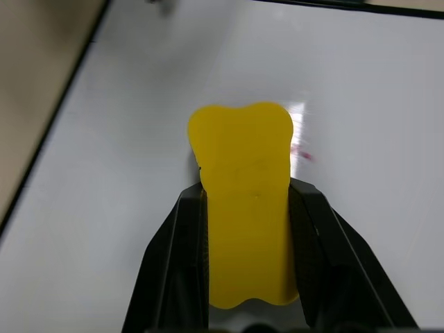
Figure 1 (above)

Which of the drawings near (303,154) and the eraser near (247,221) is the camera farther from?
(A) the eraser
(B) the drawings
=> B
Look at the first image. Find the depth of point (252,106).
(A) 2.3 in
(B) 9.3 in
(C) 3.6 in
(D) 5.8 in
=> C
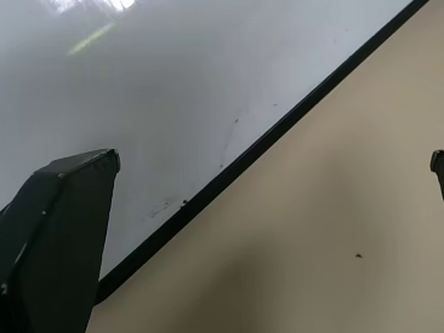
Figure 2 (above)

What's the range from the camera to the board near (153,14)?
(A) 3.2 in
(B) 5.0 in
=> B
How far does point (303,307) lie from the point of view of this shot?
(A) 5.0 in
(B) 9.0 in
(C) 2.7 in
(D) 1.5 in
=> A
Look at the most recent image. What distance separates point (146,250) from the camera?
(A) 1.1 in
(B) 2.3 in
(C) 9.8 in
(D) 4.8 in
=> D
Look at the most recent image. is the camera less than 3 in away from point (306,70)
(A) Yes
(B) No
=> B
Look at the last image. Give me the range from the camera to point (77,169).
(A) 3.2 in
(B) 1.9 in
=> A
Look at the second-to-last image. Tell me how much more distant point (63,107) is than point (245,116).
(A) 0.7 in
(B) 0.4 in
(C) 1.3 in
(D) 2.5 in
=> C
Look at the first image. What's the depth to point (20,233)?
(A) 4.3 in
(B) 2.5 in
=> A
